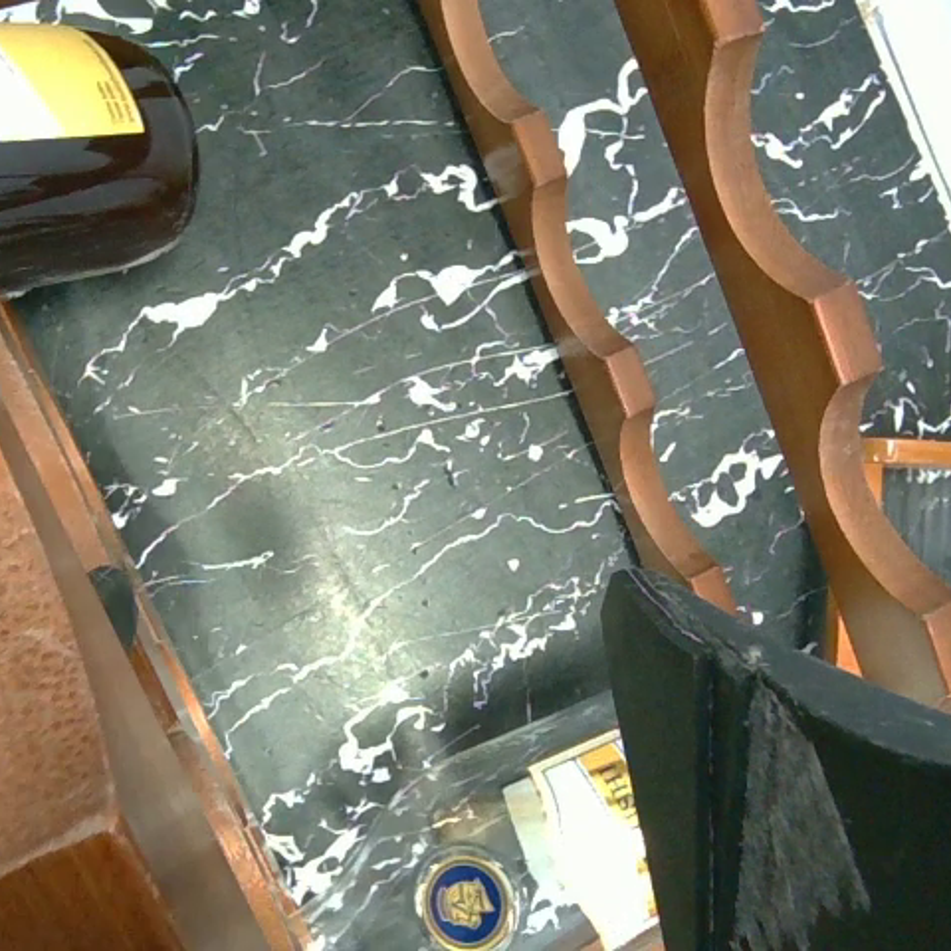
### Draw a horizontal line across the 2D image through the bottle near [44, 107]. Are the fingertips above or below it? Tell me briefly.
In the 2D image, the fingertips are below the bottle near [44, 107].

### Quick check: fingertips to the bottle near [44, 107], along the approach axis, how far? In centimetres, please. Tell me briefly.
Measured along the approach axis, the fingertips are short of the bottle near [44, 107] by 10.5cm.

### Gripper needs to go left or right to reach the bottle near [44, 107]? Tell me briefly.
To reach the bottle near [44, 107], the hand has to go left.

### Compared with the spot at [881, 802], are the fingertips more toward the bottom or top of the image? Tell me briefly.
The fingertips are closer to the top edge than the spot at [881, 802].

